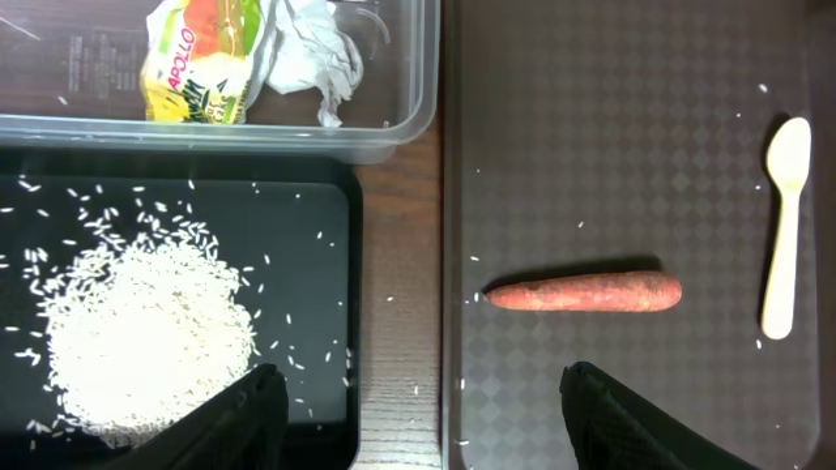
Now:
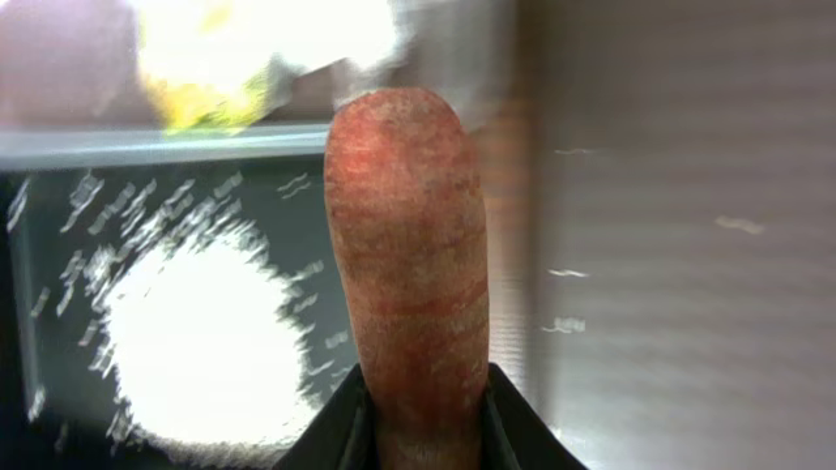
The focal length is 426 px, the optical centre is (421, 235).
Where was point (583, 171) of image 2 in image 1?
[491, 186]
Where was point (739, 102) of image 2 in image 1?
[585, 148]
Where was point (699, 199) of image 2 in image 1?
[564, 209]
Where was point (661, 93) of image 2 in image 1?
[540, 137]
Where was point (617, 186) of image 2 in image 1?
[513, 197]
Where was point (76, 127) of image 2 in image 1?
[35, 113]
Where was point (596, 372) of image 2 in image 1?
[500, 333]
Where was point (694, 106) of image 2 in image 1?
[559, 148]
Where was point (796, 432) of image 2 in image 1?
[623, 367]
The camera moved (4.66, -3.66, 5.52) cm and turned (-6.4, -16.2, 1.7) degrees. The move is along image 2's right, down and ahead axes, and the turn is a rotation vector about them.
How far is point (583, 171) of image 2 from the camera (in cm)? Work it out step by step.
Match in image 1: (491, 186)
Lens distortion: small
Without the rotation = (491, 186) rotated by (6.4, 16.2, -1.7) degrees = (625, 125)
Parallax in y = 125 - 171 = -46 px
Pixels from centre = 125 - 235 = -110 px
Depth = (focal length · move down - pixels from centre · move ahead) / parallax = (426 · (-3.66) - (-110) · 5.52) / (-46) = (-1559.16 - (-607.2)) / (-46) = -951.96 / (-46) = 20.7 cm
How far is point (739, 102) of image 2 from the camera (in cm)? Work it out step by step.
Match in image 1: (585, 148)
Lens distortion: small
Without the rotation = (585, 148) rotated by (6.4, 16.2, -1.7) degrees = (750, 69)
Parallax in y = 69 - 102 = -33 px
Pixels from centre = 69 - 235 = -166 px
Depth = (focal length · move down - pixels from centre · move ahead) / parallax = (426 · (-3.66) - (-166) · 5.52) / (-33) = (-1559.16 - (-916.32)) / (-33) = -642.84 / (-33) = 19.5 cm
